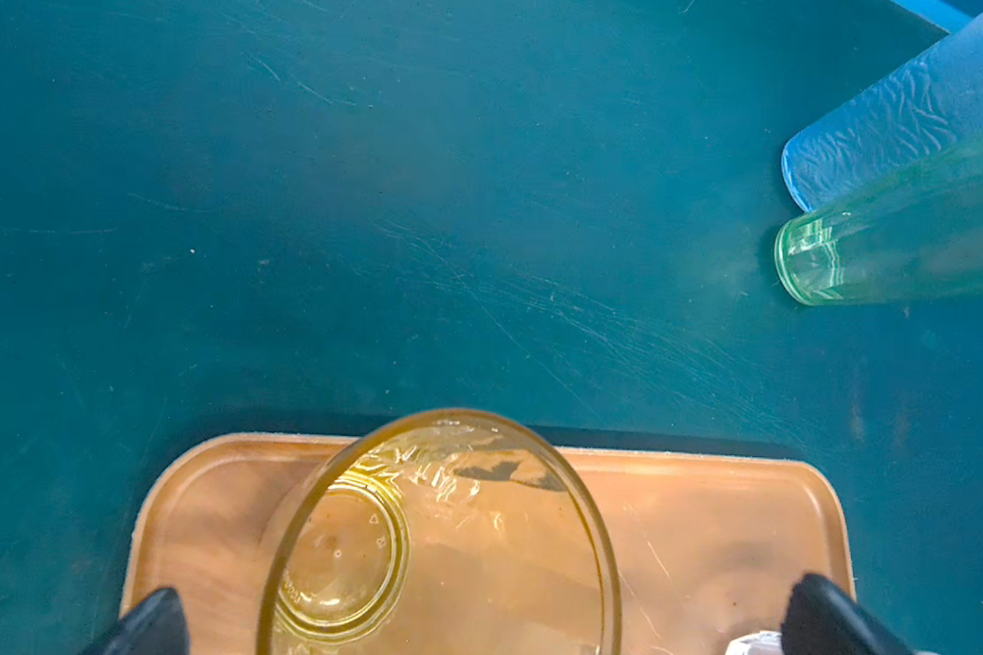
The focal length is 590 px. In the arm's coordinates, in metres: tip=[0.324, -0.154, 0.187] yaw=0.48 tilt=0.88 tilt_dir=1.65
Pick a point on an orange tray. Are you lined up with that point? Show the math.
Orange tray: pixel (721, 528)
Spot straight below the gripper: (295, 536)
Offset right in the picture ~ 0.231 m
Offset up in the picture ~ -0.005 m
Picture right, in the arm's axes = (cos(yaw), sin(yaw)) = (cos(0.48), sin(0.48)) = (0.887, 0.462)
Picture up, in the arm's axes = (-sin(yaw), cos(yaw)) = (-0.462, 0.887)
Move = offset right * picture right + offset up * picture up = 0.231 * (0.887, 0.462) + (-0.005) * (-0.462, 0.887) = (0.207, 0.102) m
New position = tip + move = (0.324, -0.154) + (0.207, 0.102) = (0.531, -0.052) m
Length of the move = sqrt(0.207**2 + 0.102**2) = 0.231 m
Lined up (within 0.02 m)? 0.231 >= 0.02, so no
